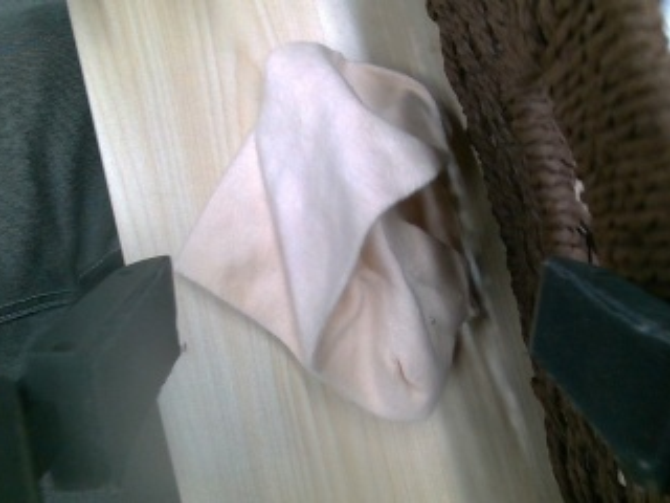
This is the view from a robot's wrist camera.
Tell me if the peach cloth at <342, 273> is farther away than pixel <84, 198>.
No.
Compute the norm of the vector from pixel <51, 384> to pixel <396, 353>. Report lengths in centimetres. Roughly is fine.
11
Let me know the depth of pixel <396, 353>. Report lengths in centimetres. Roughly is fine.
15
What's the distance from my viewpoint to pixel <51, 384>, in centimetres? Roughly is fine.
6
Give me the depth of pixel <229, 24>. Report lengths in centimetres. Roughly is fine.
19
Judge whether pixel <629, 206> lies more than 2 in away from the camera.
Yes.
